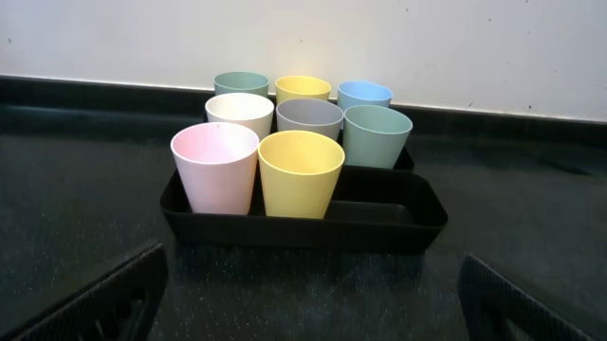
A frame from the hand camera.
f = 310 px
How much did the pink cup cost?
I can't tell its price from the photo.
How far from the pink cup at pixel (215, 168) is the spot at (556, 227)?
The distance from the spot at (556, 227) to the pink cup at pixel (215, 168) is 37.8cm.
How much distance separates the camera from the spot at (260, 266)?
Measured from the camera, the spot at (260, 266) is 26.9cm away.
What distance separates the pink cup at pixel (215, 168) from the camera?
Measured from the camera, the pink cup at pixel (215, 168) is 24.5cm away.
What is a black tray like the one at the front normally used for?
Holding or organizing small items.
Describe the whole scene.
Several pastel cups stand in rows in black trays on a dark, speckled surface, with a pale wall behind them. The front row has a pink cup and a yellow cup, with an empty space to their right. Dark gripper parts show at the lower left and right edges.
camera-to-spot at (122, 55) minus camera-to-spot at (317, 169)?
The extra depth of the spot at (122, 55) over the spot at (317, 169) is 15.8cm.
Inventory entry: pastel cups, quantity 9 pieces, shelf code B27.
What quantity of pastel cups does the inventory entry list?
9 pieces.
